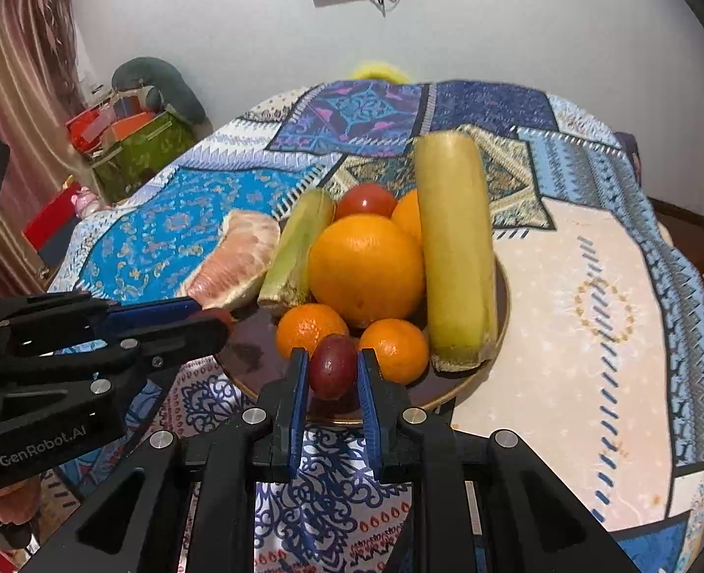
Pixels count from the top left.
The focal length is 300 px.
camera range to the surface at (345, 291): 14.6 cm
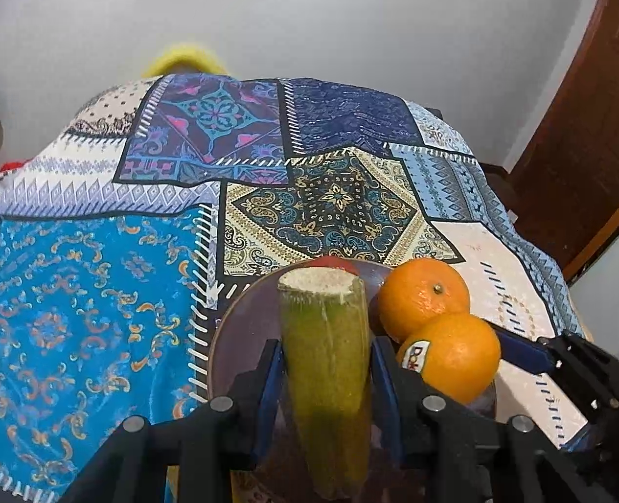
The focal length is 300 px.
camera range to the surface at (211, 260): 22.8 cm
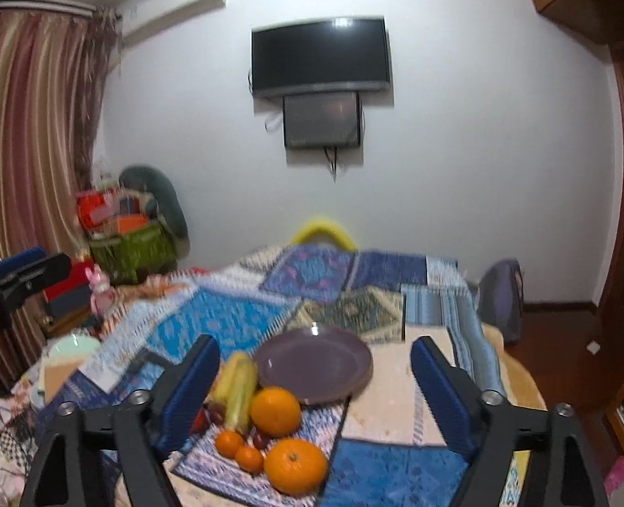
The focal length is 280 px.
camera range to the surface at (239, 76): 136.2 cm
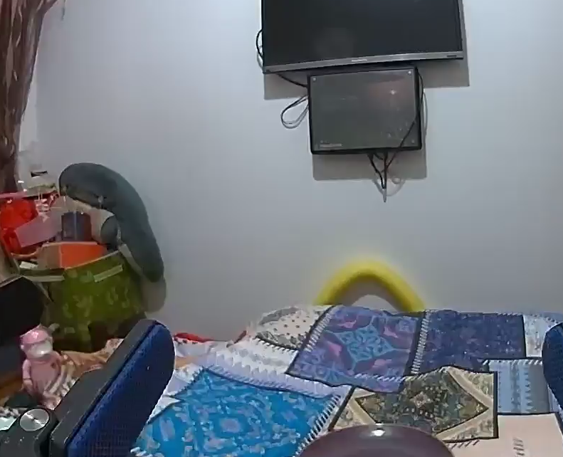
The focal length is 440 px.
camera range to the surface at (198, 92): 171.9 cm
